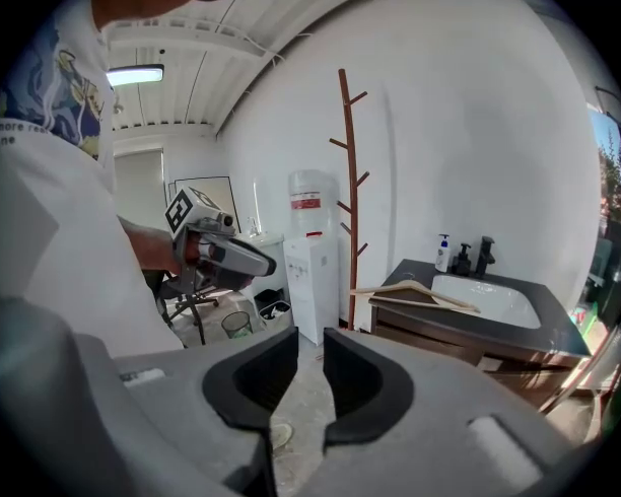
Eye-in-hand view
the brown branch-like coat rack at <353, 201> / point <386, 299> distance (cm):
41.8
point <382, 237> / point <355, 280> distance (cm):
32.7
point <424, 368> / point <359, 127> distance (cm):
110.0
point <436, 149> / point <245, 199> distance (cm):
223.2
